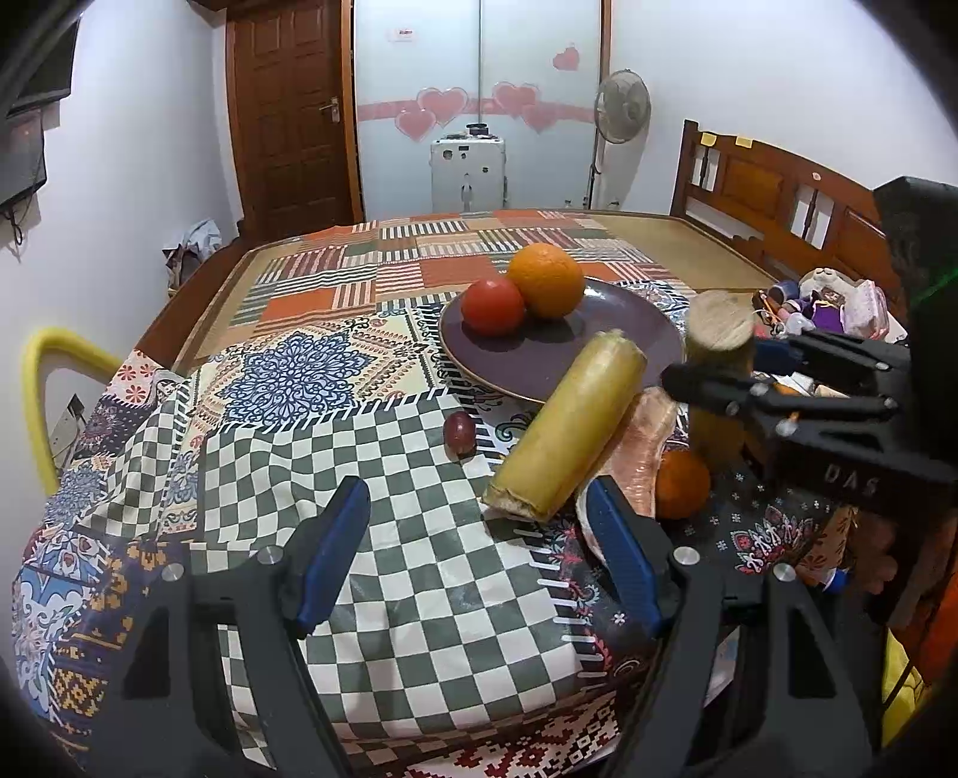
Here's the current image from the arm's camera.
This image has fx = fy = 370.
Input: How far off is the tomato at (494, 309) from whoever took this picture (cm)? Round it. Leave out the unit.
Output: 27
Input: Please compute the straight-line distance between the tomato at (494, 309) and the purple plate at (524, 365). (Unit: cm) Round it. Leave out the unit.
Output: 5
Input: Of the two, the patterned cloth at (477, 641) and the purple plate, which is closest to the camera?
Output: patterned cloth
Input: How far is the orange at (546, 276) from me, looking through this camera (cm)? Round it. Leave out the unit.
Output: 27
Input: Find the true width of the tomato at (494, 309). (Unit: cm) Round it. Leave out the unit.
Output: 5
